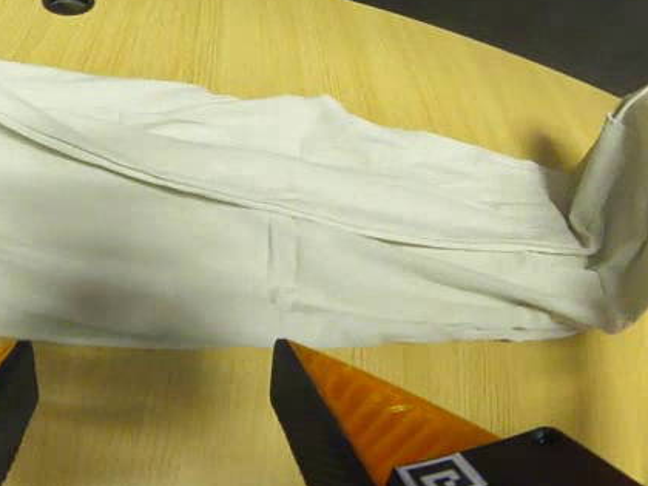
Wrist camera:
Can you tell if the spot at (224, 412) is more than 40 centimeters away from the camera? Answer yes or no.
no
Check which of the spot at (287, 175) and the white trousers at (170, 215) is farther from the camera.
the spot at (287, 175)
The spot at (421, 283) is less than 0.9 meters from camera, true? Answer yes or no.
yes
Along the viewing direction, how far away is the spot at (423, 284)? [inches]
approximately 14.5 inches
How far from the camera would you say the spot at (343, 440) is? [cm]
approximately 10.9 centimeters
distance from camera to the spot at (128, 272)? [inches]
approximately 11.2 inches
